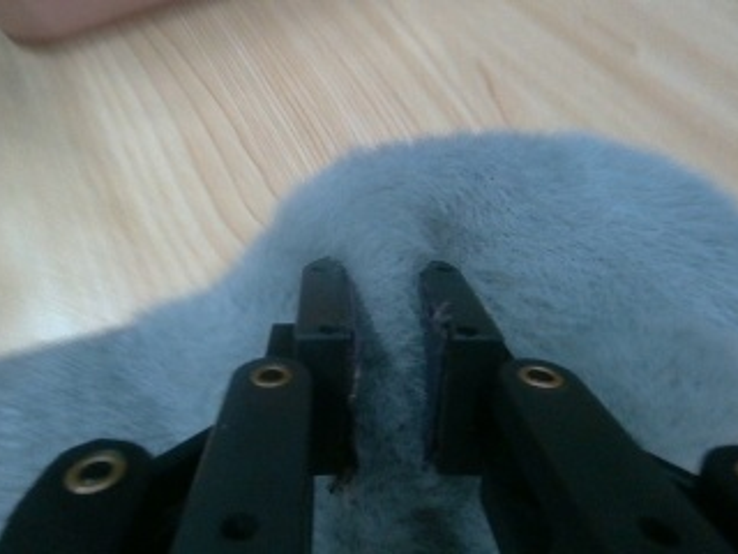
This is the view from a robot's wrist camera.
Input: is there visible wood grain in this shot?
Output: Yes, on the light surface.
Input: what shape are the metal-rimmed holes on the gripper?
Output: They're round, like small rings.
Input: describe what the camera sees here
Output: A black two-fingered gripper is over a fluffy blue-grey fabric item lying on a light wood-grain surface, with part of a pinkish object at the top left.
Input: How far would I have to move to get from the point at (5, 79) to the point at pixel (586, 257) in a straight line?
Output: 8.8 inches.
